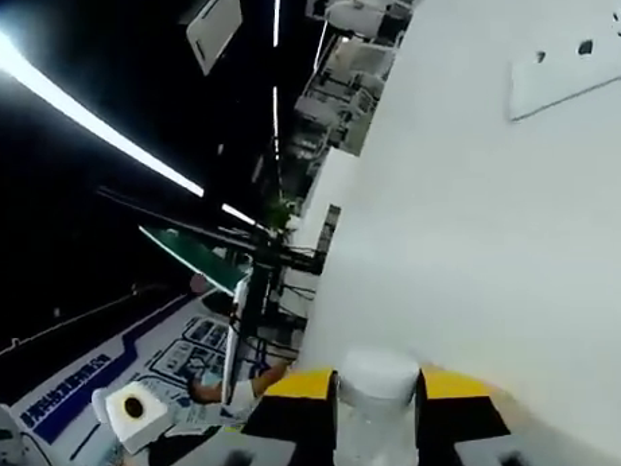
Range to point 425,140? ~0.8ft.
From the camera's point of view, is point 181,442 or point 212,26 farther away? Point 212,26.
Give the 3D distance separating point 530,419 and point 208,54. ~12.2ft.
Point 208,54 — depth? ~9.1ft.
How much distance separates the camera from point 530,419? ~0.2ft.
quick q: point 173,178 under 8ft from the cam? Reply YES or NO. NO.
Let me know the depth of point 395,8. ~7.4ft.
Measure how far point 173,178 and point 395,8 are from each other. ~11.0ft.
